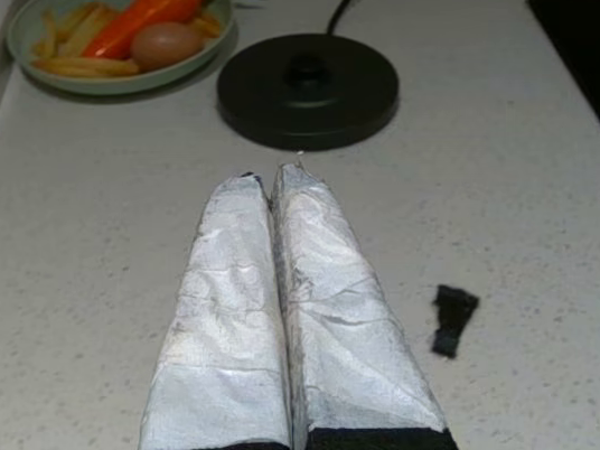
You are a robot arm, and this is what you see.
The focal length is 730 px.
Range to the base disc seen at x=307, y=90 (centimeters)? 56.4 cm.
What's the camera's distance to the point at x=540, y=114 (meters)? 0.570 m.
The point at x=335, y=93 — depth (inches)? 22.1 in.
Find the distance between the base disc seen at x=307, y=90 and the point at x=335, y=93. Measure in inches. 0.8 in.
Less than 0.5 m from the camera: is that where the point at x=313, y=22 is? No.
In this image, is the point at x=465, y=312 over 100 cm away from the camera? No.
